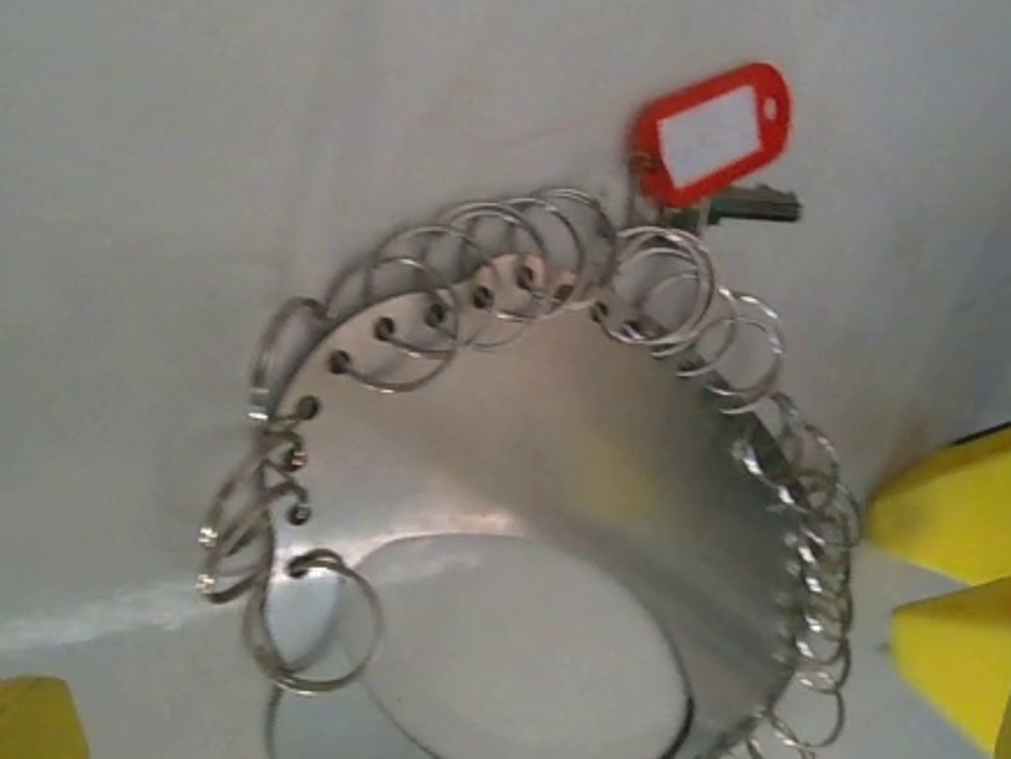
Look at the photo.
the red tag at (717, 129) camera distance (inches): 7.3
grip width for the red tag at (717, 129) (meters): 0.022
